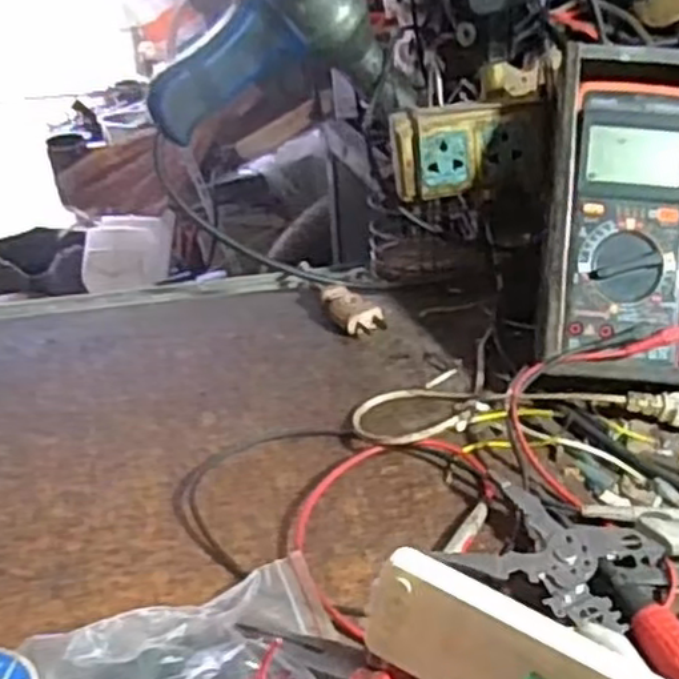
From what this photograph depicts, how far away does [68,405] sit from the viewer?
0.580 metres

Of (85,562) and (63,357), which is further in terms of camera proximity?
(63,357)

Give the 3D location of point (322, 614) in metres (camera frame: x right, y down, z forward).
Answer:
(-0.008, 0.131, 0.417)

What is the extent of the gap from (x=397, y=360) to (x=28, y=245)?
1.726 metres

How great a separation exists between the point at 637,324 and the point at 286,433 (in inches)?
8.99

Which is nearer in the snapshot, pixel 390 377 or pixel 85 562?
pixel 85 562

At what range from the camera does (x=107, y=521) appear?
0.489 metres

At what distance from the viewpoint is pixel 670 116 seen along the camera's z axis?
1.842 ft

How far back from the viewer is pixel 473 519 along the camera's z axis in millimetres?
468

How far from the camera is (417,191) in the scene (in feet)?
2.033

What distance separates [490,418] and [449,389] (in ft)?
0.138

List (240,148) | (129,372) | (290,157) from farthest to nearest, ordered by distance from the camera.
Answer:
(240,148) > (290,157) > (129,372)

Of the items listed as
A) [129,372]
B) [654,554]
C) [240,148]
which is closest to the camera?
[654,554]

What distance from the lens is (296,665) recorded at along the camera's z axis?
1.237ft

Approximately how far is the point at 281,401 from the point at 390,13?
27.0cm

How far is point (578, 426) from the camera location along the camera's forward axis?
525mm

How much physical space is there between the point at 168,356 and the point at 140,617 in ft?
0.861

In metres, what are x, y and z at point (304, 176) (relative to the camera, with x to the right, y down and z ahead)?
(-0.068, -0.333, 1.921)

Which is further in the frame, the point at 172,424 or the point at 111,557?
the point at 172,424

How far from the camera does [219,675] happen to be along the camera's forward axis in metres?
0.367

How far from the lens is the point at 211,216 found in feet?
6.844

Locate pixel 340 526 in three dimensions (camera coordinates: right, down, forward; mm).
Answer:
(1, 101, 476)

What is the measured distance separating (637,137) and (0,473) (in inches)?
17.02
